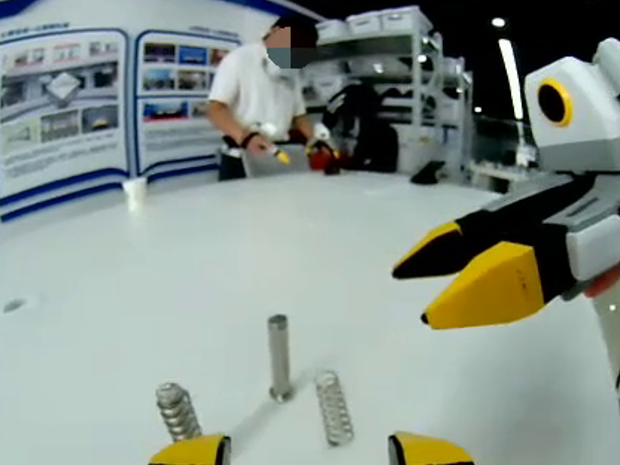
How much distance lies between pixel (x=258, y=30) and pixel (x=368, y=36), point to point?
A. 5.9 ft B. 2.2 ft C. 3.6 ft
C. 3.6 ft
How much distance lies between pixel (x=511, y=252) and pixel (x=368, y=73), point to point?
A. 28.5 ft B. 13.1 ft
B. 13.1 ft
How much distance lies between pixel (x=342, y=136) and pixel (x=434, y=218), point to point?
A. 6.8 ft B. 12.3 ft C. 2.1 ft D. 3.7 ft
A. 6.8 ft
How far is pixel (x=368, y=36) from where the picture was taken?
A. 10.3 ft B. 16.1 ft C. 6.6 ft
C. 6.6 ft
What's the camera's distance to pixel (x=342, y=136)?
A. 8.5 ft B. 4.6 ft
A. 8.5 ft
